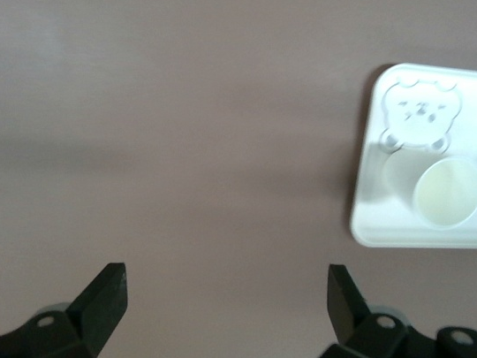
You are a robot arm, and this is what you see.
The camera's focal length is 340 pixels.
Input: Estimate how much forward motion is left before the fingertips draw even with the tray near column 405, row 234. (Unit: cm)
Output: Roughly 26.6 cm.
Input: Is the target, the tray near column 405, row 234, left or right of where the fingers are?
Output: Right, that's it.
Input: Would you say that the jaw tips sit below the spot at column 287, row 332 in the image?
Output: No.
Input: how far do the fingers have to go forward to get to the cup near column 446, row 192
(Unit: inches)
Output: That'd be 7.4 in.
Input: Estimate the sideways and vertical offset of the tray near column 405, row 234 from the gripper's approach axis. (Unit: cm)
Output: In the gripper's frame, pointing the fingers straight at the tray near column 405, row 234 calls for a shift of 21.0 cm right and 6.5 cm down.
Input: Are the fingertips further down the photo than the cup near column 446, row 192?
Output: Yes.
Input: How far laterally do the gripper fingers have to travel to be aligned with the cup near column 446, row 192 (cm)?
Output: 21.4 cm right to line up with the cup near column 446, row 192.
